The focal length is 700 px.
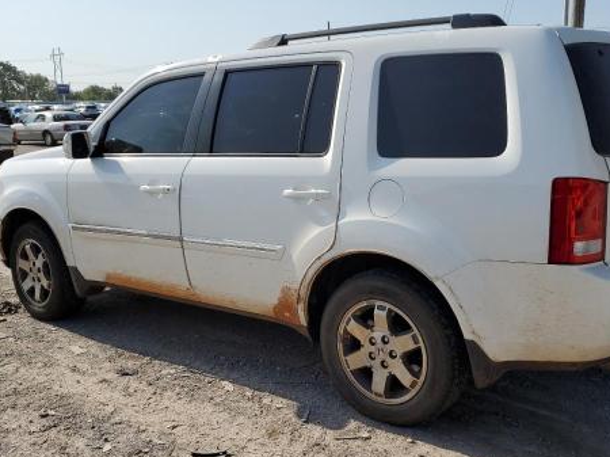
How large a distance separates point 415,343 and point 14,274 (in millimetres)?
3703

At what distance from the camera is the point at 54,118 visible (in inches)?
1285

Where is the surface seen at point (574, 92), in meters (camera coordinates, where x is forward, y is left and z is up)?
(2.98, -1.17, 0.59)

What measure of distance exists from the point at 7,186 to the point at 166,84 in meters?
1.79

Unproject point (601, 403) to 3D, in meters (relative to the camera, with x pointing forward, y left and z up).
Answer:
(3.78, -1.63, -0.96)

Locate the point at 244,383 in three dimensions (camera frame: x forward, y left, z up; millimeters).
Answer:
(4268, 363, -936)

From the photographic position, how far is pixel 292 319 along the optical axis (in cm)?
393

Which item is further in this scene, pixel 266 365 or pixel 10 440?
pixel 266 365

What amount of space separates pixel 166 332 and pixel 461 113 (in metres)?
2.97

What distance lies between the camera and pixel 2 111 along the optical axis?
28603 millimetres

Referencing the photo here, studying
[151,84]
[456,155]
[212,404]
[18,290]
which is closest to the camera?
[456,155]

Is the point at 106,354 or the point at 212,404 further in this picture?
the point at 106,354

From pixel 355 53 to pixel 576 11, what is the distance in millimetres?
11799

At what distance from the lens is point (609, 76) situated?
3.21 meters

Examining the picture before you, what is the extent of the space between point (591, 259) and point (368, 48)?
1.54m

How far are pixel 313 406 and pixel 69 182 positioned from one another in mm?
2444

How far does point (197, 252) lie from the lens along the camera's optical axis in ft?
14.0

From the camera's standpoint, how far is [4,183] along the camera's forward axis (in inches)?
221

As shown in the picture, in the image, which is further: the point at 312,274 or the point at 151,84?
the point at 151,84

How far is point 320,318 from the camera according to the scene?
3.92 m

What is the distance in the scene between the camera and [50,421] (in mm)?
3860

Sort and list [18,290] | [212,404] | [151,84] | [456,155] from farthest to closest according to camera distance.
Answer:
[18,290]
[151,84]
[212,404]
[456,155]

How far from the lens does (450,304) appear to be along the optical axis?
3.21 meters
